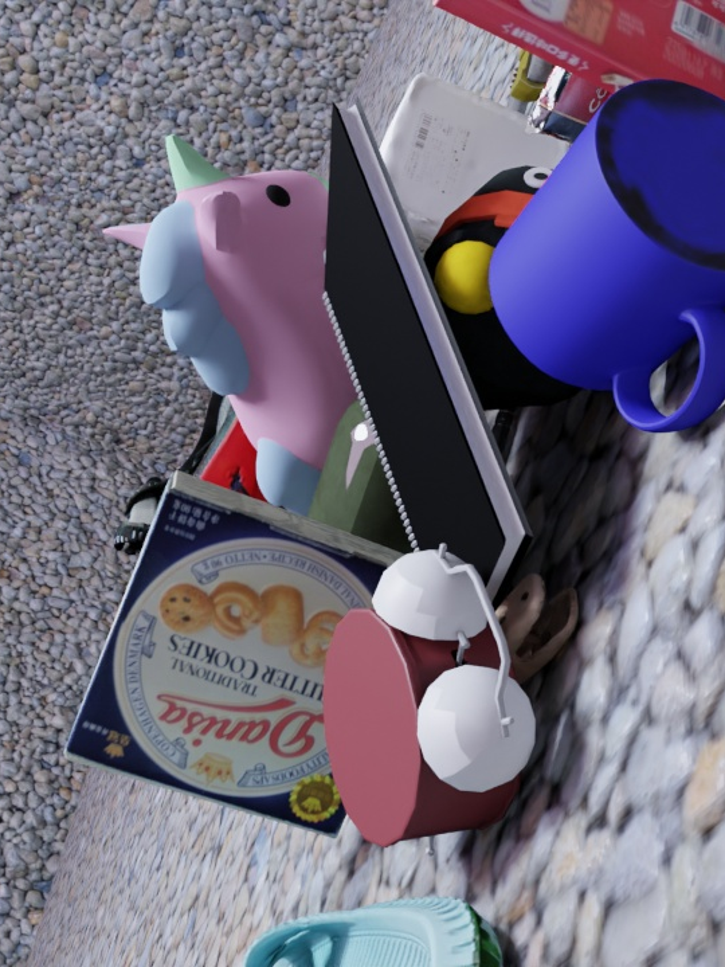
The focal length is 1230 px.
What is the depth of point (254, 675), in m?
0.587
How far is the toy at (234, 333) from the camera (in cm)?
70.7
